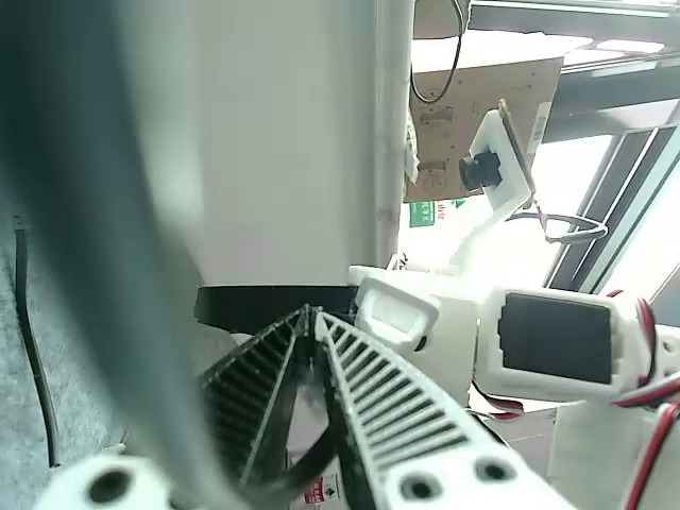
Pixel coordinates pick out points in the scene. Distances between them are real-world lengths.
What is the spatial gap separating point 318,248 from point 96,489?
547 mm

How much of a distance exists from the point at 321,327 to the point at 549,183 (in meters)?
0.81

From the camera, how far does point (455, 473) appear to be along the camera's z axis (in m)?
0.07

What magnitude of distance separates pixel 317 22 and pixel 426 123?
0.17 metres

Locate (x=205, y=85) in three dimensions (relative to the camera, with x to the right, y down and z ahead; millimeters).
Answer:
(-122, -154, 436)

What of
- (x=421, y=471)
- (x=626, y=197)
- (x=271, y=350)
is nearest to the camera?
(x=421, y=471)

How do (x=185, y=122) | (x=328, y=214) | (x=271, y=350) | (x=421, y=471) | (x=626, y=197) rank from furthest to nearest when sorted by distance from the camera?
(x=626, y=197), (x=328, y=214), (x=185, y=122), (x=271, y=350), (x=421, y=471)

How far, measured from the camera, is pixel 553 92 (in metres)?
0.49

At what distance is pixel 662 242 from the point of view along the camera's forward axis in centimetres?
89.9

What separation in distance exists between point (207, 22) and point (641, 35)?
53.3cm

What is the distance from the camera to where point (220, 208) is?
0.56 meters

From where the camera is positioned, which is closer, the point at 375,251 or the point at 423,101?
the point at 423,101

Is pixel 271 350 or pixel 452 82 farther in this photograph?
pixel 452 82

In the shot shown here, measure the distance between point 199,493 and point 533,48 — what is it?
50.0cm

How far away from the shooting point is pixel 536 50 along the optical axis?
463 millimetres

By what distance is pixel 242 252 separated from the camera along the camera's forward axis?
0.62 m

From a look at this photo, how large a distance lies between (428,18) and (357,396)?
0.40 m

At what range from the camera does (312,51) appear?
409mm

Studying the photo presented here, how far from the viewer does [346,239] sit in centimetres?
60.1

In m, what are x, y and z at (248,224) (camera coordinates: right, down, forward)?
(-0.112, -0.038, 0.583)

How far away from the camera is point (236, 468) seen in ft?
0.27

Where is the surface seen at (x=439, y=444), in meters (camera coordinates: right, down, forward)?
(0.017, 0.033, 0.084)

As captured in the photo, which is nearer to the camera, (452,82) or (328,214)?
(452,82)
